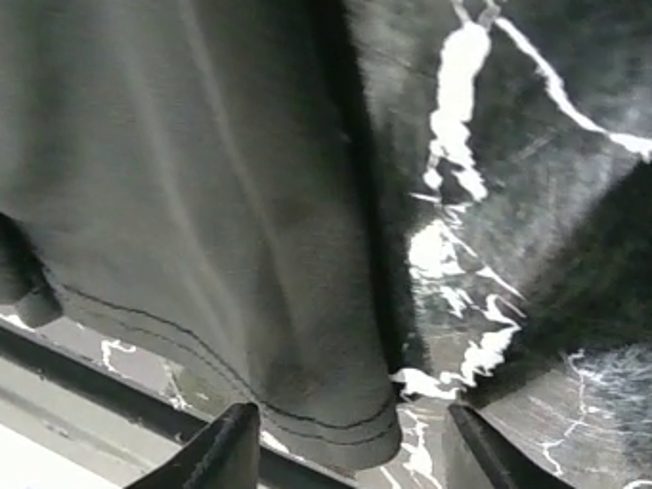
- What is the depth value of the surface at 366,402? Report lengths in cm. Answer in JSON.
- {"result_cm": 14.0}
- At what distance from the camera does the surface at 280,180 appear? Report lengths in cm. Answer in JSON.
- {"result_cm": 10.5}
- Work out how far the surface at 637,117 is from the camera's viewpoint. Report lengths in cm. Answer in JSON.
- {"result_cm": 7.9}
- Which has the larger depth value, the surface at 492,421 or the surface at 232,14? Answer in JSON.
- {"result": "surface at 492,421"}
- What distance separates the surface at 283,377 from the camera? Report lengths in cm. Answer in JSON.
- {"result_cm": 14.0}
